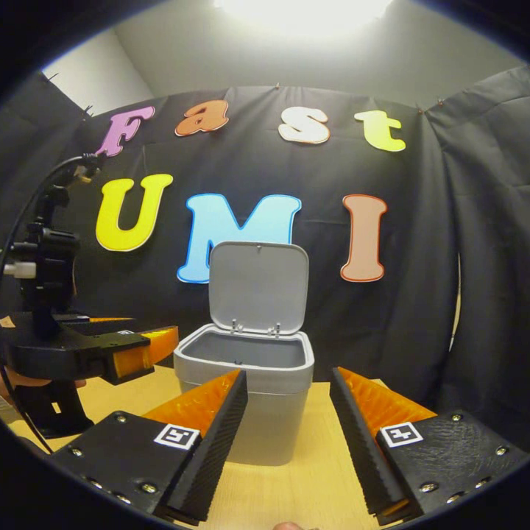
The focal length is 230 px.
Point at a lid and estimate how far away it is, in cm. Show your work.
Location: (258, 285)
Endpoints: (208, 284), (306, 290)
Span in the image = sqrt((306 - 208)^2 + (290 - 284)^2) = 98 px
True span: about 19.4 cm
Distance = focal length * true span / span in the image = 230 * 19.4 / 98 = 45.5 cm
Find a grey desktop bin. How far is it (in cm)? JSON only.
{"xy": [254, 341], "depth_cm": 46.0}
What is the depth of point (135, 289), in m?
0.635
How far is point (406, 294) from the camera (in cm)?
70.8
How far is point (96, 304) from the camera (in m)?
0.625
